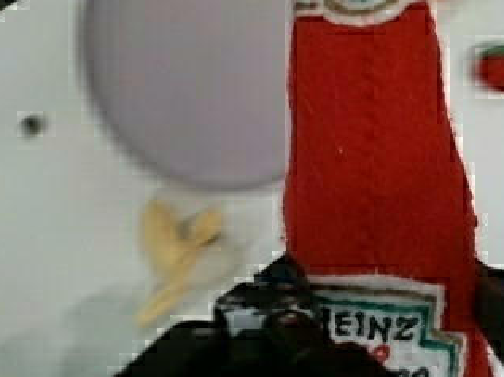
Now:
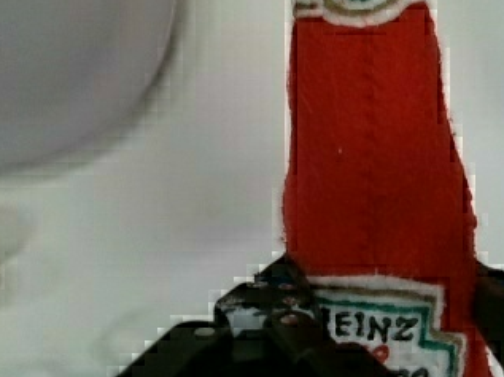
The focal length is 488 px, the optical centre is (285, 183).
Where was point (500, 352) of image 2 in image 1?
on the gripper
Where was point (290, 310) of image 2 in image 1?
on the gripper
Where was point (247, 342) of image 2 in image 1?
on the gripper
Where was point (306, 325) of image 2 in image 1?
on the gripper
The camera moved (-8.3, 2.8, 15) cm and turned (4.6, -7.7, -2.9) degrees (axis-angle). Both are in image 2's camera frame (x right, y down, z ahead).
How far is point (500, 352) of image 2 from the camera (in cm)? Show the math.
In image 1: it moves with the camera, so can't triangulate
Depth ≈ 13.8 cm
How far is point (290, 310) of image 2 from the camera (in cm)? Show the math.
In image 1: it moves with the camera, so can't triangulate
Depth ≈ 11.3 cm
